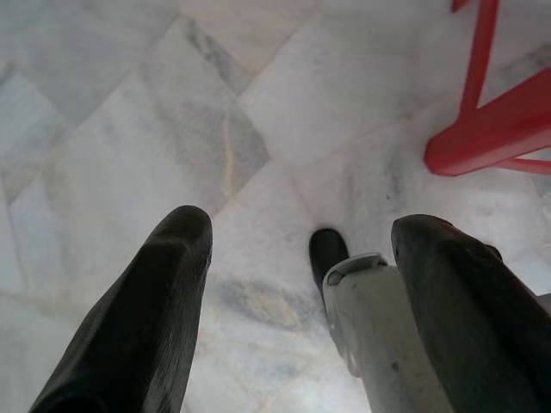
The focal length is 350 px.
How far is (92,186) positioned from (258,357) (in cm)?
45.9

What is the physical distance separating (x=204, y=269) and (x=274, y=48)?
2.079 feet

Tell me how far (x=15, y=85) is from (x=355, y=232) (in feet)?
2.436

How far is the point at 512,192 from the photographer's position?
23.79 inches

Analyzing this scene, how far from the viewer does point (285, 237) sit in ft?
2.093

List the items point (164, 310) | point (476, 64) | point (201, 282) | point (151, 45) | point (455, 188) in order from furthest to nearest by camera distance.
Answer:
point (151, 45) > point (455, 188) > point (476, 64) > point (201, 282) > point (164, 310)

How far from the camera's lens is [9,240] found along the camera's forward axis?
0.700m

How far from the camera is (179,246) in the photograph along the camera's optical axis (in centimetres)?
7.5

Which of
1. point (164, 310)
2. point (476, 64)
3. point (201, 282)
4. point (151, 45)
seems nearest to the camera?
point (164, 310)

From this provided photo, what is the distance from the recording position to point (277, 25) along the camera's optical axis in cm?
64.9

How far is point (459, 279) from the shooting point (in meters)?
0.068

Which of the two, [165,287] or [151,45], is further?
[151,45]

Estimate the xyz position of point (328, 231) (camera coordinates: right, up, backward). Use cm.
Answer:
(9.2, -4.7, -62.7)

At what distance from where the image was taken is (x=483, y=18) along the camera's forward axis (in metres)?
0.505

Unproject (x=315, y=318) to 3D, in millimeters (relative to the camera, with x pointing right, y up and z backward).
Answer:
(69, -207, -629)

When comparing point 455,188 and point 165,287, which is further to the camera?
point 455,188

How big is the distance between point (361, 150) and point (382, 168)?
50 millimetres

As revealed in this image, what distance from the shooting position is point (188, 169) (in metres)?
0.659

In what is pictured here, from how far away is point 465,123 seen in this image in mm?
497

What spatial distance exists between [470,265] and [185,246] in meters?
0.059

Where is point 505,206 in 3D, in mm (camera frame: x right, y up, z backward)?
(400, -4, -605)

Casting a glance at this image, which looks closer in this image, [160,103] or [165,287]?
[165,287]

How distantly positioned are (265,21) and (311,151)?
261 millimetres
